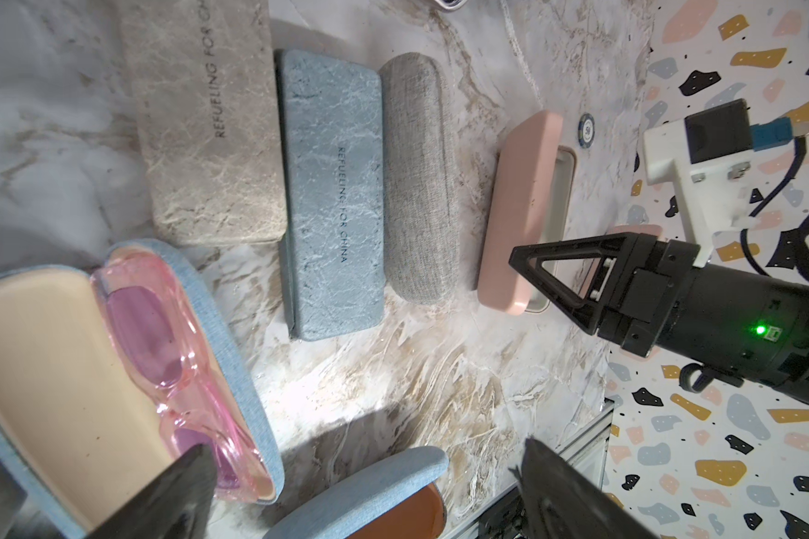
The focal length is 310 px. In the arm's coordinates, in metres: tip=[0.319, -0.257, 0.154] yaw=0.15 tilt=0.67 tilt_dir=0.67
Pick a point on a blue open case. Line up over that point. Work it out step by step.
Blue open case: at (26, 377)
Spot straight below the gripper: (250, 334)
Offset right in the picture ≈ -0.097 m
Offset up in the picture ≈ 0.009 m (measured parallel to the ground, though from here the point appears below the landing spot)
Picture right, in the arm's axes = (cos(yaw), sin(yaw)) = (cos(0.15), sin(0.15)) = (0.989, 0.149)
Picture up, in the arm's axes = (-sin(yaw), cos(yaw)) = (-0.149, 0.989)
Move = offset right · picture right + offset up · picture up = -0.097 · (0.989, 0.149) + 0.009 · (-0.149, 0.989) = (-0.097, -0.006) m
Target = tip + move = (0.319, -0.257) + (-0.097, -0.006) = (0.222, -0.263) m
Distance to move = √((-0.097)² + (-0.006)²) = 0.097 m
Already lined up (within 0.02 m)? 0.097 ≥ 0.02, so no
